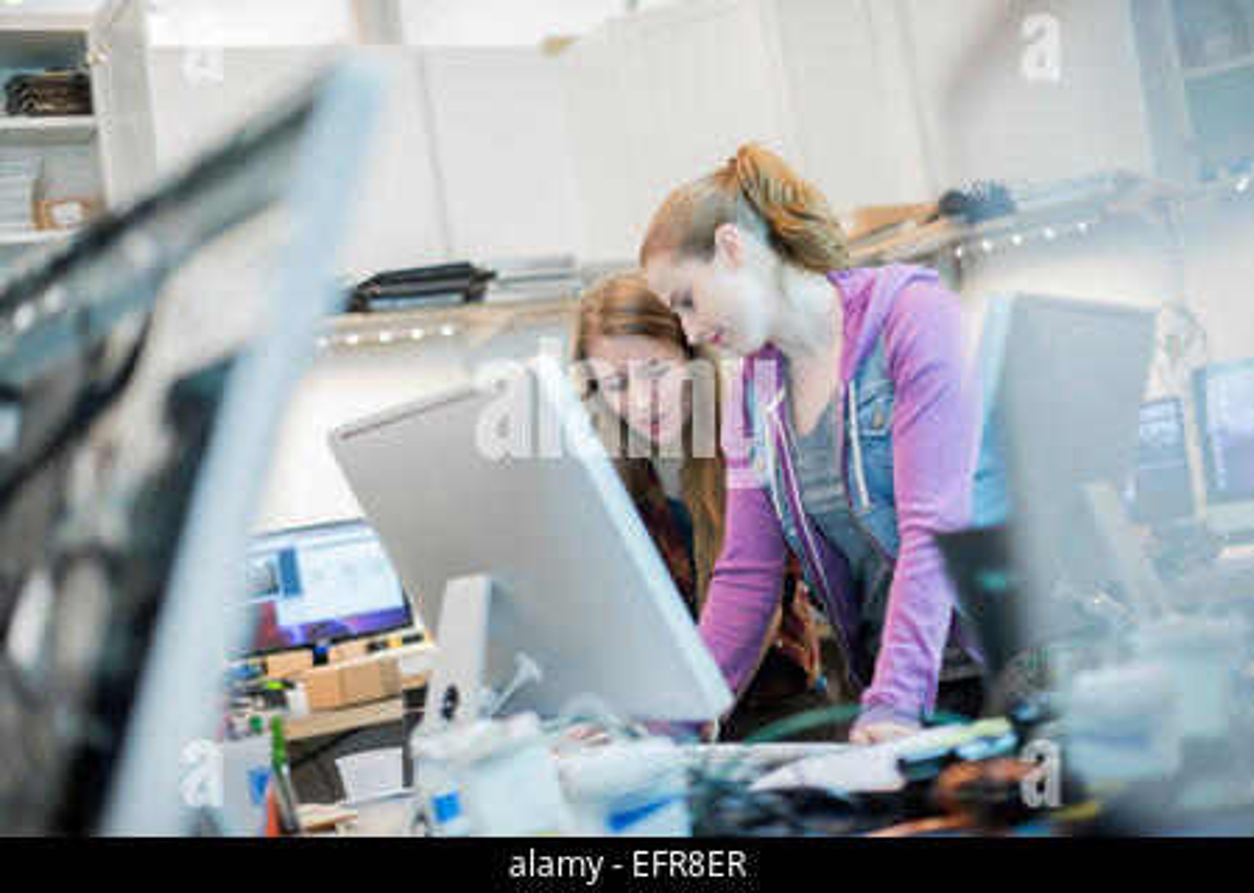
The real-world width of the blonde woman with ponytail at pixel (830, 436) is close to 0.4 m.
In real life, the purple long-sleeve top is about 0.7 m long.
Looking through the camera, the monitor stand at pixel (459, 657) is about 2.6 m away.
